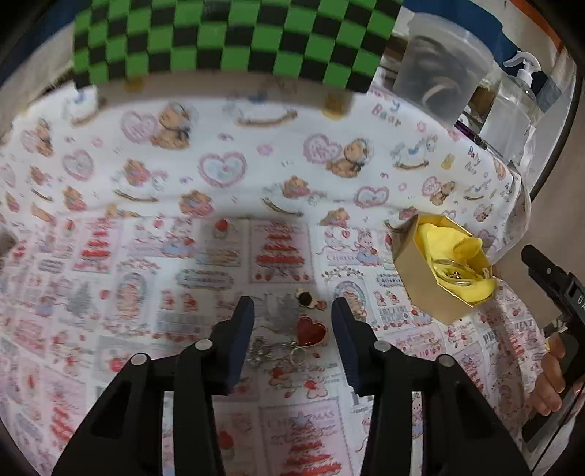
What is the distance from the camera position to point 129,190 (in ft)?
0.49

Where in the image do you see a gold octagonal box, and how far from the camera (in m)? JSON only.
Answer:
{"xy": [427, 289], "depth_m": 0.175}

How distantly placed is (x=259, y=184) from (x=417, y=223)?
0.539 feet

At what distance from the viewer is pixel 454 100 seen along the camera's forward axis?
13.8cm

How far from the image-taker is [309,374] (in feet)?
0.44

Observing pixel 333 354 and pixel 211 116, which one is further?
pixel 333 354

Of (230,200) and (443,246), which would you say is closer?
(230,200)

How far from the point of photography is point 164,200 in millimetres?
166

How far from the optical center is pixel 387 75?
189 millimetres

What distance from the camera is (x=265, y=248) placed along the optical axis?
18.6cm

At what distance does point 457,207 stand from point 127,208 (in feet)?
1.20

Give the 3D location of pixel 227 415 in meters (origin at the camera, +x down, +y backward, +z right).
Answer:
(0.103, -0.103, -0.038)

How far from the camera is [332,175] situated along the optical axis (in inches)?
6.80

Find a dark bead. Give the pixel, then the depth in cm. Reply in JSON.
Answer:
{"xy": [305, 297], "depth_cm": 17.0}

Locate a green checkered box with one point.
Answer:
[227, 40]

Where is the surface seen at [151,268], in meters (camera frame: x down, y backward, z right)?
(0.019, -0.151, -0.109)

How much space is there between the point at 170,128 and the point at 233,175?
61 millimetres

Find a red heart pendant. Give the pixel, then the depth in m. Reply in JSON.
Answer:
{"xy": [311, 331], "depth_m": 0.155}

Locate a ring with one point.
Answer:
(297, 354)

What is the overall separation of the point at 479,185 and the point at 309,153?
0.717ft

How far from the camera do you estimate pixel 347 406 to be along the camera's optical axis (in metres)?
0.12

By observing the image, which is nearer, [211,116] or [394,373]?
[394,373]
